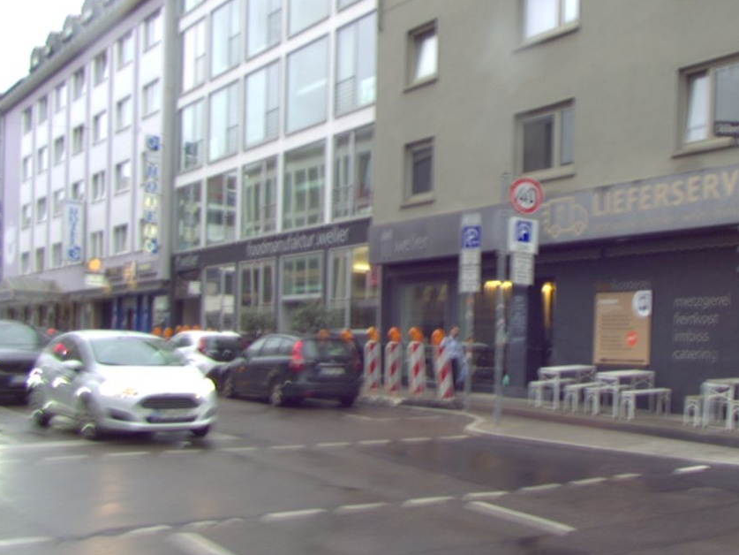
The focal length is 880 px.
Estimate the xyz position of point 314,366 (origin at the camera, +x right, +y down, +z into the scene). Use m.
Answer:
(-1.07, 1.73, 17.80)

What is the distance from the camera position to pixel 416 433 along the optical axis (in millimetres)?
13910

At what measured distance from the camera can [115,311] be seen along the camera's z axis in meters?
43.3

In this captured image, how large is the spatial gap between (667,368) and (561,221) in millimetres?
3715

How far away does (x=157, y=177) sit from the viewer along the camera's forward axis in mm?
38168

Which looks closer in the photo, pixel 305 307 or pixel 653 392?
pixel 653 392

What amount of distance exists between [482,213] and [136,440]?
7657 mm

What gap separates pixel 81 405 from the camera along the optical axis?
12.3m

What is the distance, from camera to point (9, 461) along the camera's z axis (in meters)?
10.4

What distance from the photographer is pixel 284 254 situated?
2943 cm

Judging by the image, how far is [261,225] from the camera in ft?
102

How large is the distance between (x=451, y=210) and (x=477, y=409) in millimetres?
5698

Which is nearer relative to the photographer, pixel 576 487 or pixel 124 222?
pixel 576 487

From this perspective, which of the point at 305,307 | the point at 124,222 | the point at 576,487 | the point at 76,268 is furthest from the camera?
the point at 76,268

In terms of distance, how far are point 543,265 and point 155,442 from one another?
10.2 metres

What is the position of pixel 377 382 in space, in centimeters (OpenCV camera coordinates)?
(25, 267, 2326)

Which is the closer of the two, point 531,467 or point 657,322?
point 531,467

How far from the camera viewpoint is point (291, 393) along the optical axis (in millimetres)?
17708

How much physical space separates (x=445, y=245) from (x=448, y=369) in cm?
341

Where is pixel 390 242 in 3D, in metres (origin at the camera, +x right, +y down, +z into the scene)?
(0.61, -0.87, 23.19)

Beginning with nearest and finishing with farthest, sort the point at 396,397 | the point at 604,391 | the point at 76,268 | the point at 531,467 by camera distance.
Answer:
the point at 531,467
the point at 604,391
the point at 396,397
the point at 76,268

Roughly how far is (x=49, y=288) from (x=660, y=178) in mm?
40624

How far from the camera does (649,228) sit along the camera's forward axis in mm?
16240
